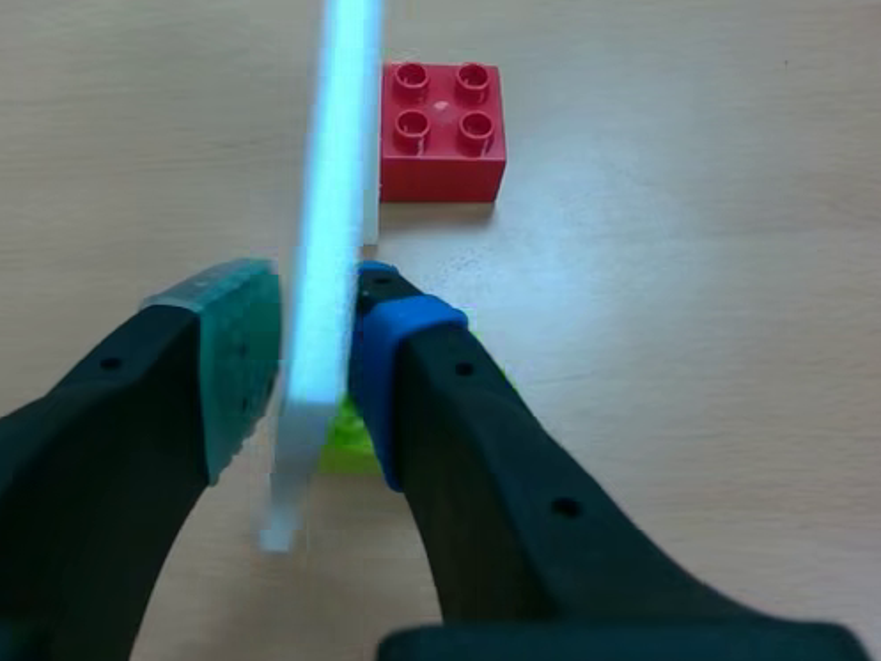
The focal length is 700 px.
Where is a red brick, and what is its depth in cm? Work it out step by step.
Position in the image: (442, 133)
Endpoints: (443, 66), (443, 202)
Apparent size = 202 − 66 = 136 px
True size ≈ 3.7 cm
Distance = focal length × true size / apparent size = 700 × 3.7 / 136 = 19.0 cm
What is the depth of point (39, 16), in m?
0.24
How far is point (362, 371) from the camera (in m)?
0.10
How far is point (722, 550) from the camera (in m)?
0.15
